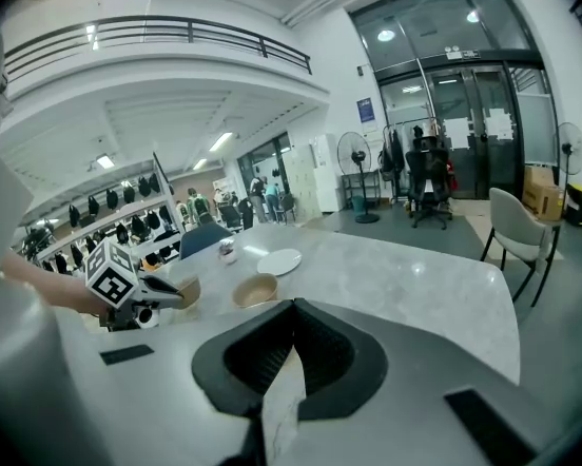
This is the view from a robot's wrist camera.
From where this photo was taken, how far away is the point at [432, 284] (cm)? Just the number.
26.6
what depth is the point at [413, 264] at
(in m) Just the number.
0.340
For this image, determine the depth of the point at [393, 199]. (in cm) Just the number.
272.5
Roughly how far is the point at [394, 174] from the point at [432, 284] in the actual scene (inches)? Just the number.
113.0
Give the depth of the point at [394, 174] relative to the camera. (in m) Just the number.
2.406
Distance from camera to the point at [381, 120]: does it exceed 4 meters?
No.
